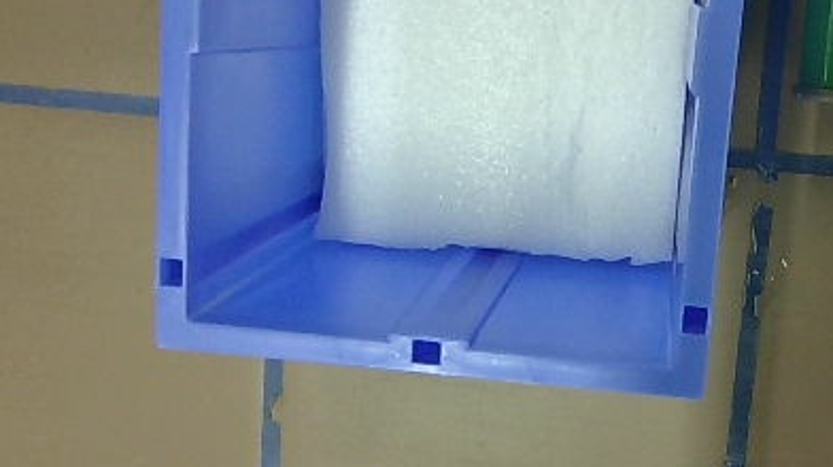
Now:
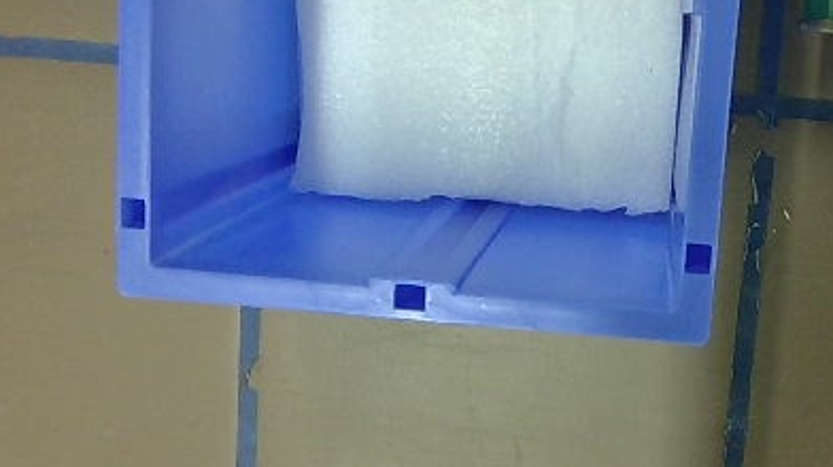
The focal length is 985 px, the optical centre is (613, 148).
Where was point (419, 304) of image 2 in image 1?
[435, 359]
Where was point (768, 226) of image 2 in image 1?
[766, 273]
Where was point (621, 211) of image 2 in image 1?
[626, 261]
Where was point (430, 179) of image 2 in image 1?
[445, 229]
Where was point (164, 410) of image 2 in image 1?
[193, 441]
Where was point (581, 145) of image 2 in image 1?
[588, 199]
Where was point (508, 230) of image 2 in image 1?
[520, 279]
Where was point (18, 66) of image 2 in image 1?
[59, 117]
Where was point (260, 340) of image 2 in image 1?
[283, 376]
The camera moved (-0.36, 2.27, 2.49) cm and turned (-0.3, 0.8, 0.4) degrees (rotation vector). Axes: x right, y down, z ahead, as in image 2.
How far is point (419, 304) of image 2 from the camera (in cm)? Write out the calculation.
Match in image 1: (435, 359)
Lens distortion: small
Without the rotation = (435, 359) rotated by (0.3, -0.8, -0.4) degrees = (422, 355)
Disparity in y = 355 - 304 = 51 px
Pixels from centre = 355 - 148 = 207 px
Depth = (focal length · move down - pixels from centre · move ahead) / disparity = (985 · 2.27 - 207 · 2.49) / 51 = (2235.95 - 515.43) / 51 = 1720.52 / 51 = 33.7 cm
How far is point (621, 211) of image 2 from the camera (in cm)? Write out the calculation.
Match in image 1: (626, 261)
Lens distortion: small
Without the rotation = (626, 261) rotated by (0.3, -0.8, -0.4) degrees = (613, 256)
Disparity in y = 256 - 211 = 45 px
Pixels from centre = 256 - 148 = 108 px
Depth = (focal length · move down - pixels from centre · move ahead) / disparity = (985 · 2.27 - 108 · 2.49) / 45 = (2235.95 - 268.92) / 45 = 1967.03 / 45 = 43.7 cm
